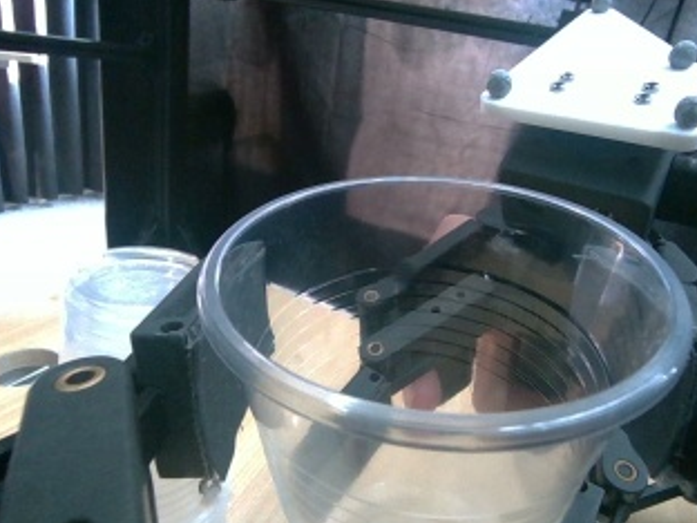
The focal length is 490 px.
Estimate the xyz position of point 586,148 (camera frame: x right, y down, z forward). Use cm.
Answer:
(7.1, -3.4, 14.0)

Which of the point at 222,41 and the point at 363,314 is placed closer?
the point at 363,314

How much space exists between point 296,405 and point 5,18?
2.309 meters

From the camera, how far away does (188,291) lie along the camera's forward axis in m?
0.084

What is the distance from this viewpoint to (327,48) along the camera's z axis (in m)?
1.311

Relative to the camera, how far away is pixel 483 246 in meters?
0.134

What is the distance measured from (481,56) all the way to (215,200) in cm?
91.6

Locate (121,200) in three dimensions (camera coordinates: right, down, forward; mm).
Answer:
(-645, -176, 1420)

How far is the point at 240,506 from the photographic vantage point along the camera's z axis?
12.05 inches

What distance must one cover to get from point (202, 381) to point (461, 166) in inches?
50.26

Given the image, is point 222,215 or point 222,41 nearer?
point 222,41

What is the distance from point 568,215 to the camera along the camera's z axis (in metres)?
0.109

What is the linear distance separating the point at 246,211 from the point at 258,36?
1.695ft

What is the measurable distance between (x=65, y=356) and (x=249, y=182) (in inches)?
56.38

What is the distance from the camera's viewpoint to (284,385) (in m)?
0.062

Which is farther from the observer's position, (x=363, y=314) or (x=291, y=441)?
(x=363, y=314)

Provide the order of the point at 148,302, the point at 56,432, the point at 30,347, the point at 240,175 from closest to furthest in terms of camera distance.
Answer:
the point at 56,432 < the point at 148,302 < the point at 30,347 < the point at 240,175

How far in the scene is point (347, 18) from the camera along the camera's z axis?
4.153 feet

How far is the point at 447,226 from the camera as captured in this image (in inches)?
5.42

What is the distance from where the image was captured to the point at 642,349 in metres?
0.078

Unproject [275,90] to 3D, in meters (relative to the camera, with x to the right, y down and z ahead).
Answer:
(-0.208, -0.494, 1.415)

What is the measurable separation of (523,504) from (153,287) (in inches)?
5.49

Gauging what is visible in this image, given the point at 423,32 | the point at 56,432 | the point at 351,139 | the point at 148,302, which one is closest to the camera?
the point at 56,432
